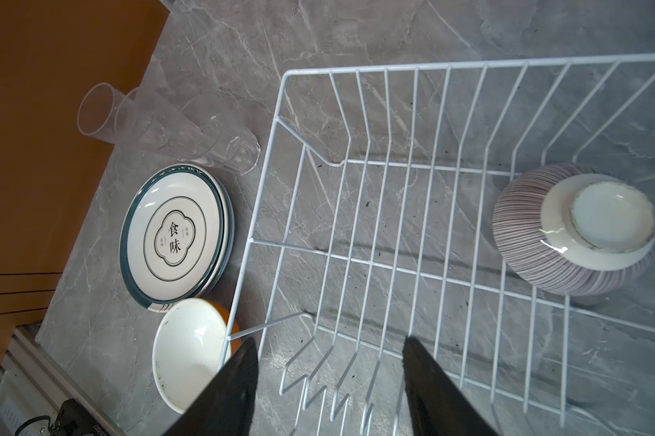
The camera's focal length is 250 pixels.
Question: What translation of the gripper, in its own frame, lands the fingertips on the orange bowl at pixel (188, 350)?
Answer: That's 18.9 cm to the left, 22.2 cm down and 15.8 cm forward.

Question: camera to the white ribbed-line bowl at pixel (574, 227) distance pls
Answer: Somewhere near 18.1 cm.

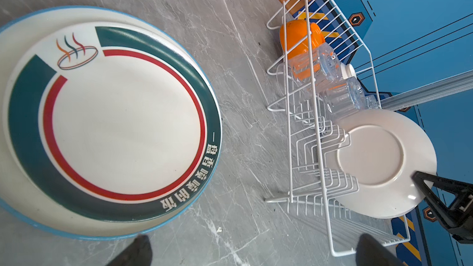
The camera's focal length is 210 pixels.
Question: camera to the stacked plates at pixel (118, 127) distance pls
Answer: Somewhere near 20.6 cm.

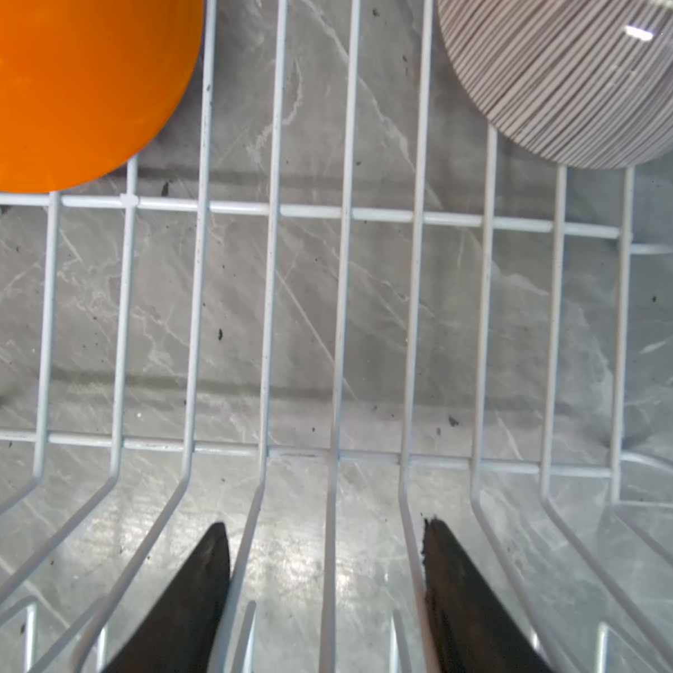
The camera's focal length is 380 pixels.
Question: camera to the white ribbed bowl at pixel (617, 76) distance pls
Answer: Somewhere near 10.5 cm.

